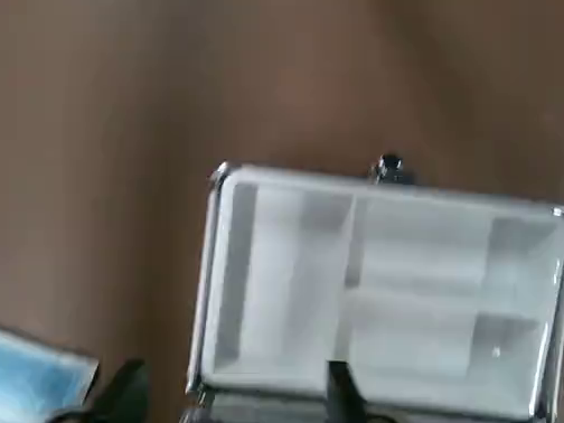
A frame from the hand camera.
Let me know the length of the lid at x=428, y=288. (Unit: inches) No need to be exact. 8 in
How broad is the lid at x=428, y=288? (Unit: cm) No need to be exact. 14 cm
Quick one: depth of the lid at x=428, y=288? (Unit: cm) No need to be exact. 29 cm
